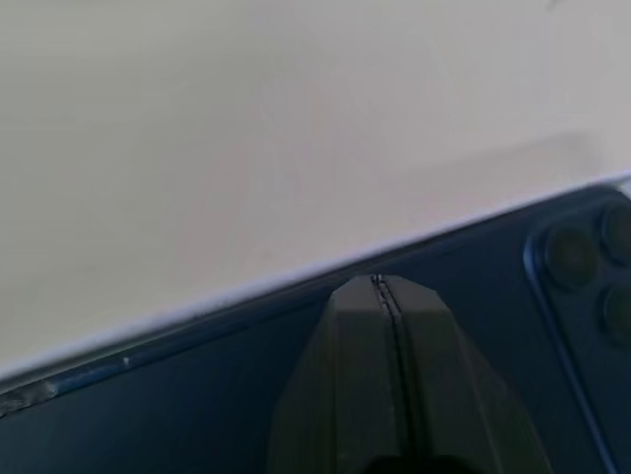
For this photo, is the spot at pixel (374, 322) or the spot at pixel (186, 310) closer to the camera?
spot at pixel (374, 322)
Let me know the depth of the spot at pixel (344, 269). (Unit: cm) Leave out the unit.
12.0
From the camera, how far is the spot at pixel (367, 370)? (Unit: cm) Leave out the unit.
6.6
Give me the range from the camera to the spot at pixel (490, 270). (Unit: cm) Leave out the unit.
12.6
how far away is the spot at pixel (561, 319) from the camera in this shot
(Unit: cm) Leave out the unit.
12.7
